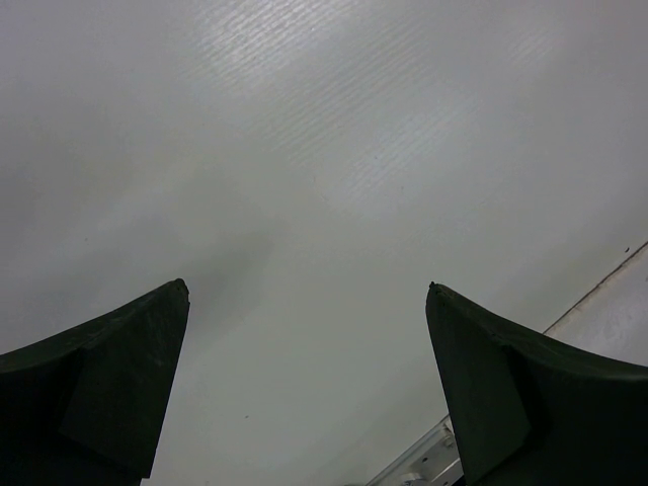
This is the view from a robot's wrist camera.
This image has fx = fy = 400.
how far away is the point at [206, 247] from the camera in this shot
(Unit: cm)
From the viewpoint of this photo, the point at [206, 247] is 25.9 centimeters away.
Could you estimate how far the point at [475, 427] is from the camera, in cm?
The estimated depth of the point at [475, 427] from the camera is 10.4 centimeters.
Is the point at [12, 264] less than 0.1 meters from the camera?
Nope.
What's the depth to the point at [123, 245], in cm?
The point at [123, 245] is at a depth of 24.0 centimeters.
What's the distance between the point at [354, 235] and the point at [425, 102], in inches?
The point at [425, 102] lies at a distance from the point at [354, 235] of about 4.2 inches.
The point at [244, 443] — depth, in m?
The point at [244, 443] has a depth from the camera of 0.325 meters.
